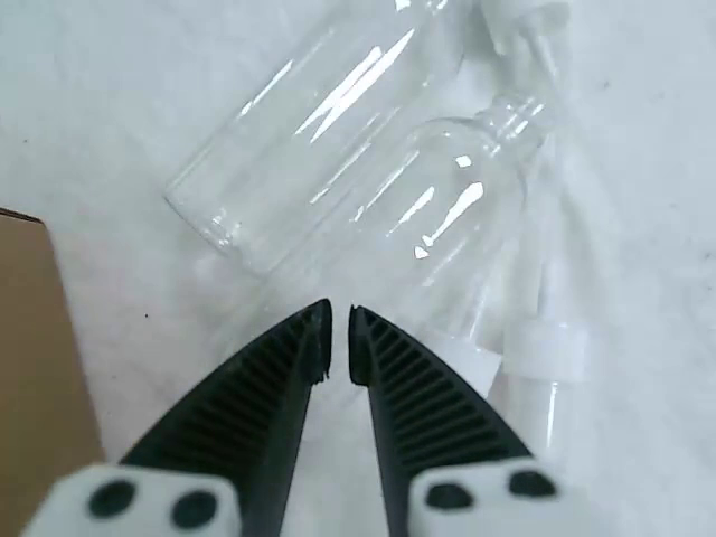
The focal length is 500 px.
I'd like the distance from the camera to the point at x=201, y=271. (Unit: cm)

That's 17.6 centimeters.

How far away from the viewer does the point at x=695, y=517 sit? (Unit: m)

Its depth is about 0.159 meters.

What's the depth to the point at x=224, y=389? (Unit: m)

The depth is 0.101 meters.

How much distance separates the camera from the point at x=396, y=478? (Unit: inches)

It's roughly 3.3 inches from the lens.

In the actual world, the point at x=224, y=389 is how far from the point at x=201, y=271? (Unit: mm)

Roughly 84 millimeters.

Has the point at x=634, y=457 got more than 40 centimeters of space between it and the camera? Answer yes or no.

no

